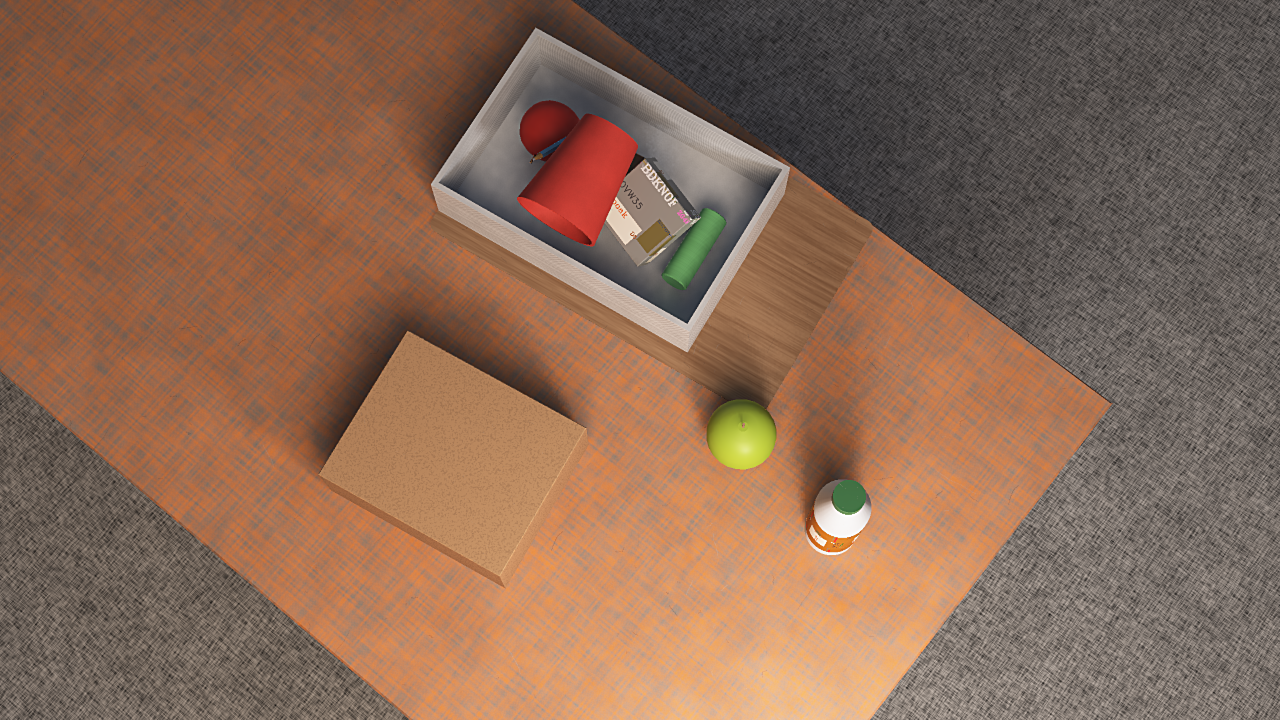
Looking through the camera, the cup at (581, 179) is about 176 cm away.
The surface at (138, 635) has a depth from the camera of 238 cm.
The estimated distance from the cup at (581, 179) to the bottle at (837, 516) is 41 cm.
